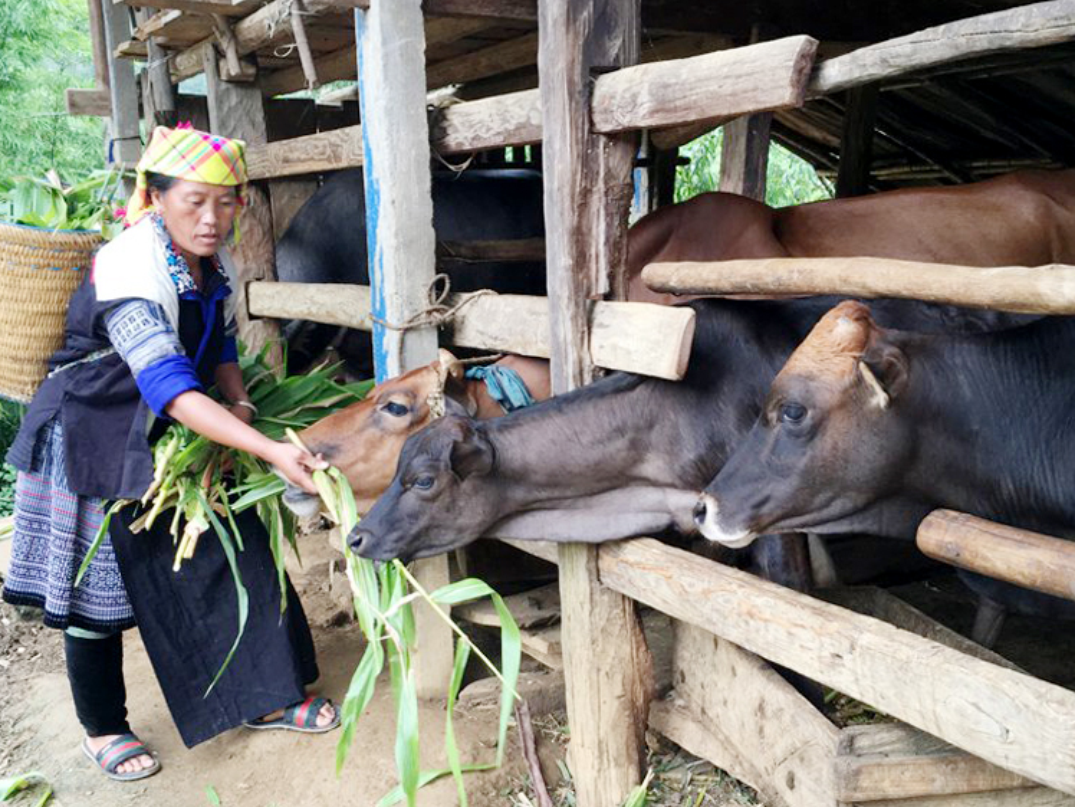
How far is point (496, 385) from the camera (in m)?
3.805
